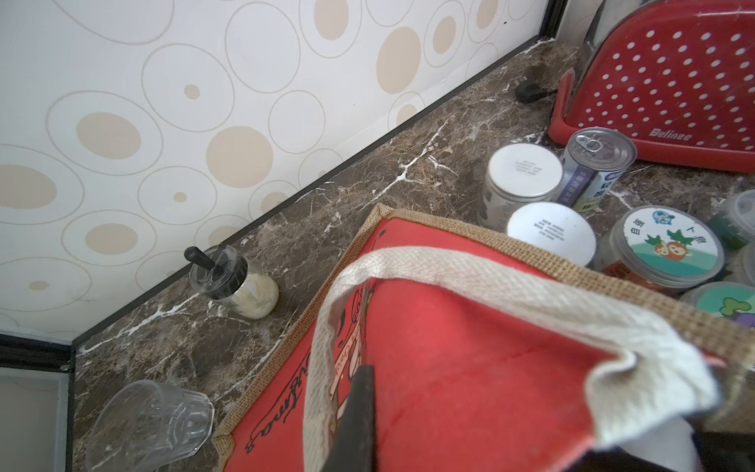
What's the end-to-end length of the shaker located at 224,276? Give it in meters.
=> 0.144 m
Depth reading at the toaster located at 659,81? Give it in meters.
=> 0.332 m
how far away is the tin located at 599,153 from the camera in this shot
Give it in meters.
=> 0.342 m
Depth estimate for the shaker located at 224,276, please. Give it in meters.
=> 0.317 m
